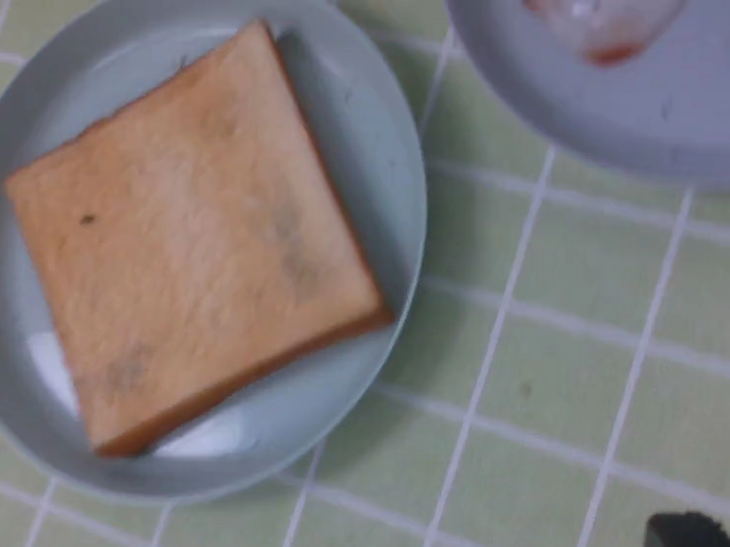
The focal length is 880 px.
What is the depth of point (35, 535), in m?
0.339
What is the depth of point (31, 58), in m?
0.372
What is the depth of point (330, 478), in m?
0.313
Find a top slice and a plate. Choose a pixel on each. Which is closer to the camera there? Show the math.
Top slice: pixel (194, 247), depth ~ 31.6 cm
Plate: pixel (124, 47), depth ~ 35.0 cm
Comparison: 31.6 < 35.0
Answer: top slice
